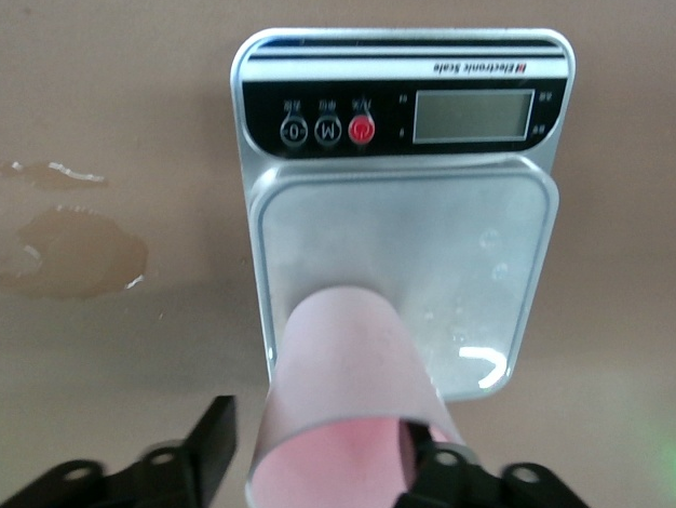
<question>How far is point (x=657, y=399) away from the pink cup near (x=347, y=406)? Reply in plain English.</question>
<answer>Roughly 34.4 cm.</answer>
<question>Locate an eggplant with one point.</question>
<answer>This photo doesn't show any eggplant.</answer>
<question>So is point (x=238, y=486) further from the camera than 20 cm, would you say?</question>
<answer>Yes.</answer>
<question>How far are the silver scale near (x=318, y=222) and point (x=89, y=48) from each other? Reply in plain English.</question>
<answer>approx 11.7 cm</answer>
